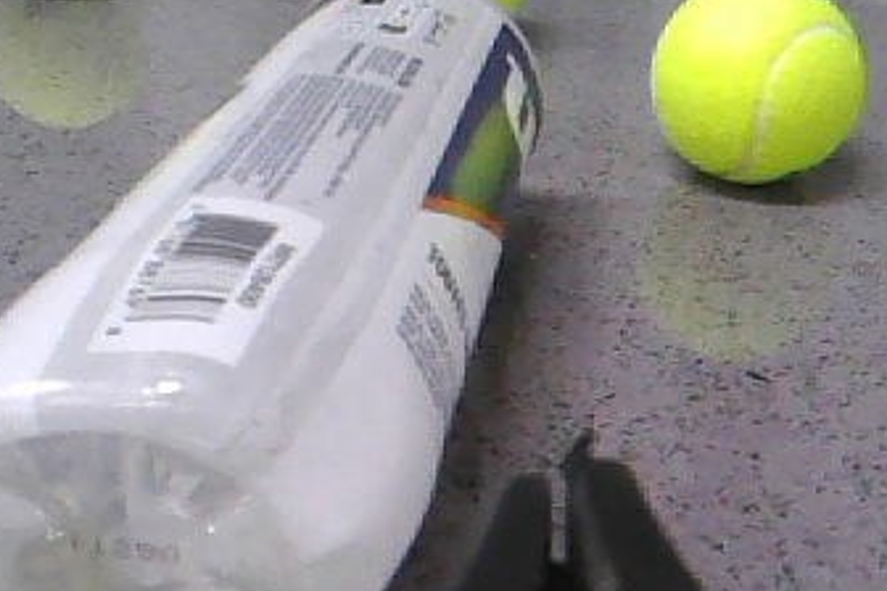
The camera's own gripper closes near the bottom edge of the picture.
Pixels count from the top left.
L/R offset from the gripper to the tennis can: left 4 cm
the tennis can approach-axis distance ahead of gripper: 7 cm
